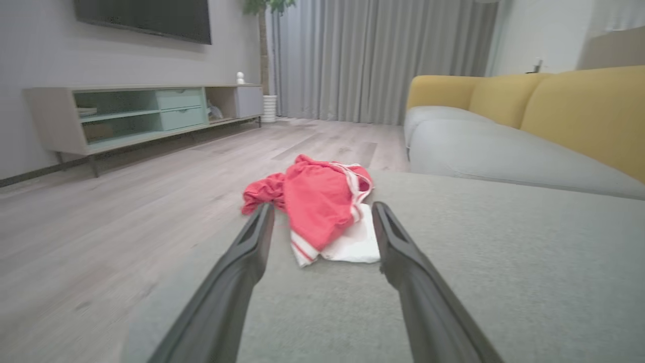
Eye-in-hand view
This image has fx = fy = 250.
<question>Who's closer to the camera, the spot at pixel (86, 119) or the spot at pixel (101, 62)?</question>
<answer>the spot at pixel (86, 119)</answer>
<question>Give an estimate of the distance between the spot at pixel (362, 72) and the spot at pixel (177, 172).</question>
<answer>around 2.99 m</answer>
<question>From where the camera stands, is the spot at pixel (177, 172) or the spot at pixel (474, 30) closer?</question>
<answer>the spot at pixel (177, 172)</answer>
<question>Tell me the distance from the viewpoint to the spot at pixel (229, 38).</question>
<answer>around 2.76 m</answer>
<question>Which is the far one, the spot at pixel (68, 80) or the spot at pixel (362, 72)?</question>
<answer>the spot at pixel (362, 72)</answer>
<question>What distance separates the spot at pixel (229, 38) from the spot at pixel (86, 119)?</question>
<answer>around 1.95 m</answer>
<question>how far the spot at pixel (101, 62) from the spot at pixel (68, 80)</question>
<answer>around 0.26 m</answer>
